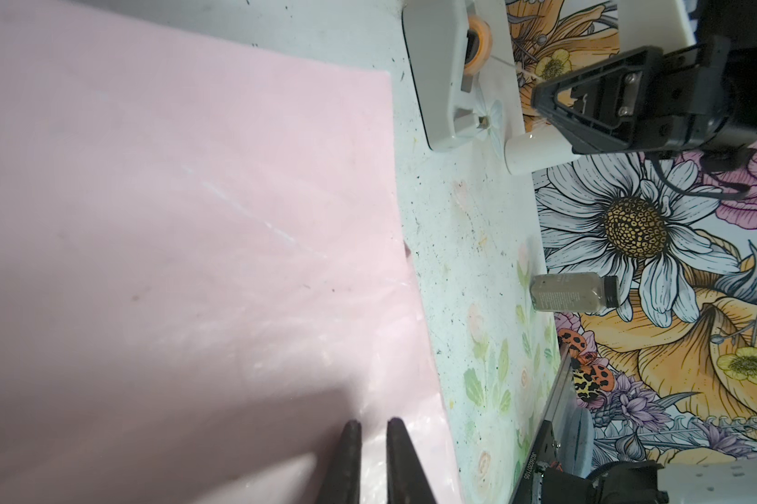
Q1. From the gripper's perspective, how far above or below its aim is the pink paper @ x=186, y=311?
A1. The gripper's vertical error to the pink paper, expressed in its own frame, is 5.2 cm up.

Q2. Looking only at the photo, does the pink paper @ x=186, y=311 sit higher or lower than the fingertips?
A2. In the photo, the pink paper @ x=186, y=311 appears higher than the fingertips.

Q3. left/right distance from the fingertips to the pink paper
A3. Taken left-right from the claw, the pink paper is located 3.7 cm left.

